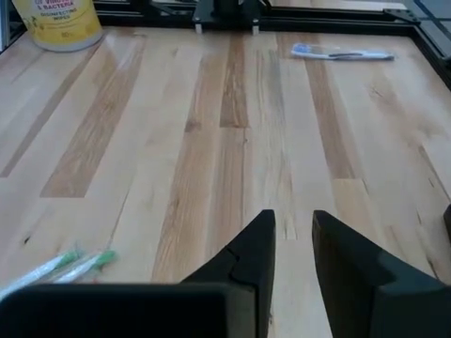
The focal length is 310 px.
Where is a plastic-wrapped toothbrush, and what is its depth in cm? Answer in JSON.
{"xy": [303, 51], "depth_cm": 54.3}
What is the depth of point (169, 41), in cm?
54.4
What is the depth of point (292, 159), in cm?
36.6
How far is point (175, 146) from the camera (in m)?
0.369
